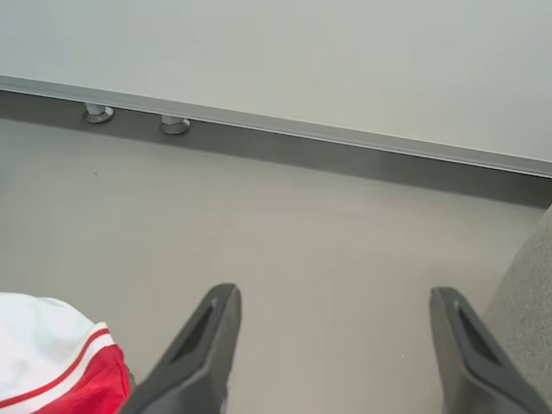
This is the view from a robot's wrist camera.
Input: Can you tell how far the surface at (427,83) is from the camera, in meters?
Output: 0.469 m
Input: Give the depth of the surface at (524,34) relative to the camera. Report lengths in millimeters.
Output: 415 mm
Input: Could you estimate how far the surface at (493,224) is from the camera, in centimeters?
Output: 52.7 cm
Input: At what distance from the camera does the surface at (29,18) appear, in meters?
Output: 0.536 m
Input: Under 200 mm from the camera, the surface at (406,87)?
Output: no
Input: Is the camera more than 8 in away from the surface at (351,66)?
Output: yes
